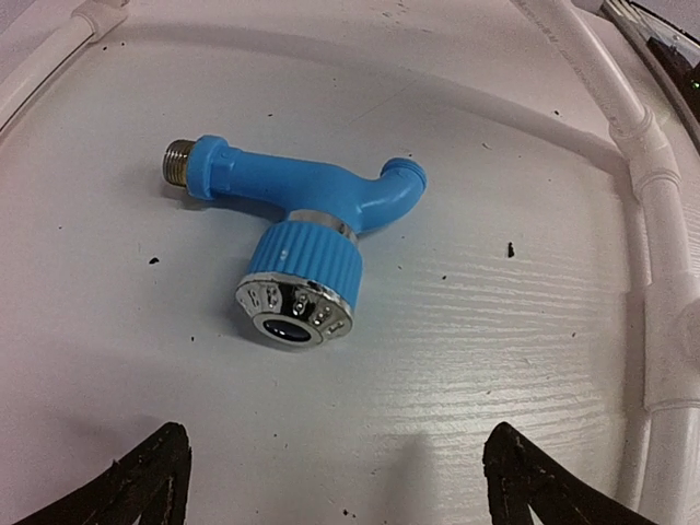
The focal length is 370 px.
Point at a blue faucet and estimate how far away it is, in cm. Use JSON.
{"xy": [298, 292], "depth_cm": 10.6}
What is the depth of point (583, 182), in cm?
18.1
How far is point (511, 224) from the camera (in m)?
0.16
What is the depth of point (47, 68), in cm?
17.7
